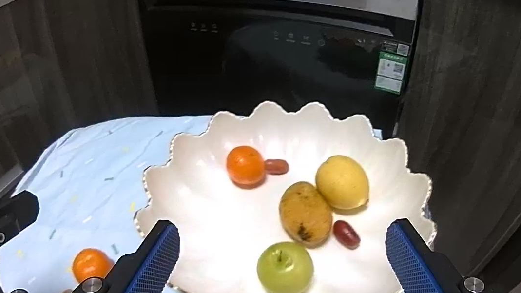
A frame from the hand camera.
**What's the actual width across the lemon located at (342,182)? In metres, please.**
~0.050 metres

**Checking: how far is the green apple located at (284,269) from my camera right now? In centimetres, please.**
~22.5 centimetres

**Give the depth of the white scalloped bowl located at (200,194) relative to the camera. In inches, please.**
~12.9 inches

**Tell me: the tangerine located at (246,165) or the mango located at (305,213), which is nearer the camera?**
the mango

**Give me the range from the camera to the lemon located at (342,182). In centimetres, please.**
~29.5 centimetres

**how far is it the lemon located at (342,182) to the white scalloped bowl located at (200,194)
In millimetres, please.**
~158 millimetres

